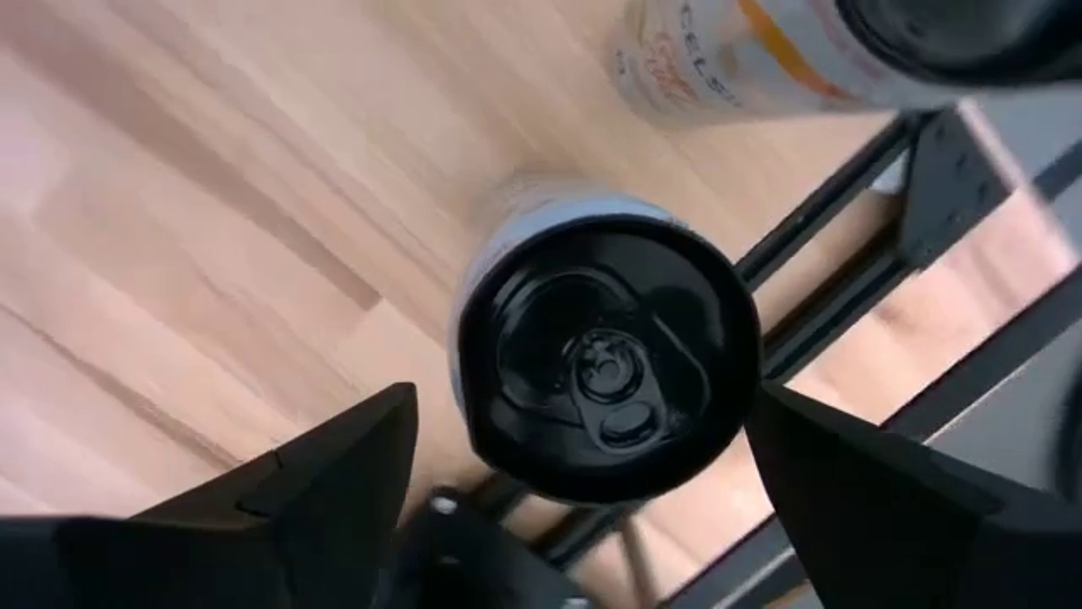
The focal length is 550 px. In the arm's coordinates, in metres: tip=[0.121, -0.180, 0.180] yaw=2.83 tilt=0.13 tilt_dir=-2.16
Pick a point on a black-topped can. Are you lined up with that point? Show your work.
Black-topped can: pixel (626, 320)
Where the gripper would land: (590, 398)
Gap right in the image ≈ 0.008 m
Gap up in the image ≈ 0.015 m
Image right, in the arm's axes = (cos(yaw), sin(yaw)) = (cos(2.83), sin(2.83)) = (-0.952, 0.307)
Image up, in the arm's axes = (-sin(yaw), cos(yaw)) = (-0.307, -0.952)
Move = gap right · image right + gap up · image up = 0.008 · (-0.952, 0.307) + 0.015 · (-0.307, -0.952) = (-0.012, -0.012) m
Goal = tip + move = (0.121, -0.180) + (-0.012, -0.012) = (0.109, -0.192) m
Distance to move = √((-0.012)² + (-0.012)²) = 0.017 m
Lined up (within 0.02 m)? 0.017 < 0.02, so yes
